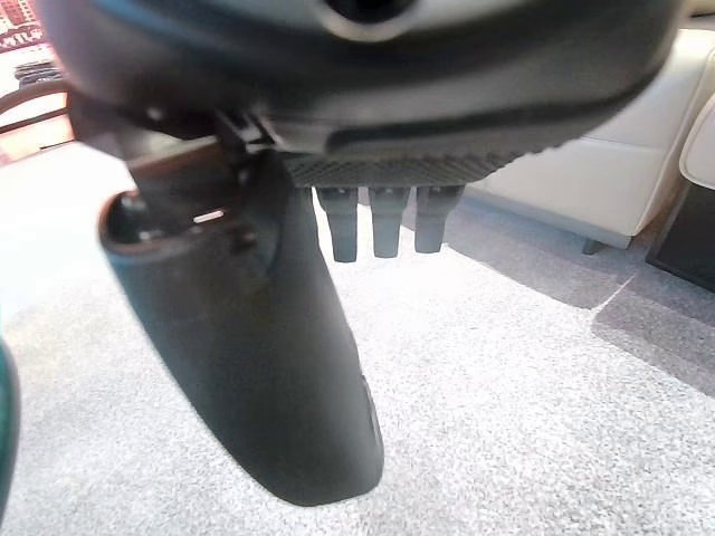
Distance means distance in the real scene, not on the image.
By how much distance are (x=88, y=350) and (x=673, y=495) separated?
93.9 centimetres

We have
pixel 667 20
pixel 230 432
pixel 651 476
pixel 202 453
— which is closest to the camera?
pixel 667 20

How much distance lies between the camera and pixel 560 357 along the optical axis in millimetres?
496

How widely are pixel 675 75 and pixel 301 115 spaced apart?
590 mm

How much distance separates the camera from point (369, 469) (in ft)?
0.27

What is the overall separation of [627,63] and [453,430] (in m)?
0.47

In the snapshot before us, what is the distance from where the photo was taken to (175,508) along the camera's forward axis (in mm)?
420

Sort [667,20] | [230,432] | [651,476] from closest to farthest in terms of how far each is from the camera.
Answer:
1. [667,20]
2. [230,432]
3. [651,476]

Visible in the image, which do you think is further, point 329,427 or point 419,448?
point 419,448

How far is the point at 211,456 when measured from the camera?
0.46 meters

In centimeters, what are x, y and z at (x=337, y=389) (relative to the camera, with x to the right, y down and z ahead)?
(-0.3, 2.2, 6.7)

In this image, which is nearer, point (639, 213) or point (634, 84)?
point (634, 84)

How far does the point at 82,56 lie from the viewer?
1.73 inches

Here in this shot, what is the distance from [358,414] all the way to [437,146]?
57mm

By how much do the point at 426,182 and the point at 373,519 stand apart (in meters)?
0.42

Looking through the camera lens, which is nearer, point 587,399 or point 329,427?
point 329,427

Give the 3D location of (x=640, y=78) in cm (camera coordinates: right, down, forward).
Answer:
(4.0, -2.8, 4.6)

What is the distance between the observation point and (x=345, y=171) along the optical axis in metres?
0.07

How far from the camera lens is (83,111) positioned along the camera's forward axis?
51 millimetres

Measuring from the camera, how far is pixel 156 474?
0.46 m

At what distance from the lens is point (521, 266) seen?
67.3 cm

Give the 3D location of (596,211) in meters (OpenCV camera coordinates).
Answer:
(0.406, -0.112, 0.563)

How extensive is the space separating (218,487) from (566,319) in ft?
1.89
